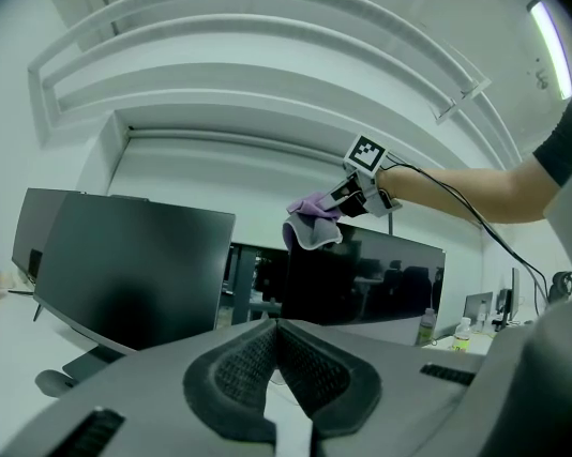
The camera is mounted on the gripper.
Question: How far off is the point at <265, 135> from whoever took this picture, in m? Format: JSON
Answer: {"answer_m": 0.860}

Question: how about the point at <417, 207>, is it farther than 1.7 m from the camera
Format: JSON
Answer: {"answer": false}

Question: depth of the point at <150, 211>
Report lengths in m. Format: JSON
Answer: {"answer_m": 0.293}

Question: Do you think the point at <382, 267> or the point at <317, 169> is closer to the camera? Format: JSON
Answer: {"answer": "point at <382, 267>"}

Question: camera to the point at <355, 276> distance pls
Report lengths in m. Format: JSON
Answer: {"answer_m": 0.380}

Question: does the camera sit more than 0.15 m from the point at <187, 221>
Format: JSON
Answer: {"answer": true}

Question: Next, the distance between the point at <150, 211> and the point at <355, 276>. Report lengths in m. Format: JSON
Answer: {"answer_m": 0.506}

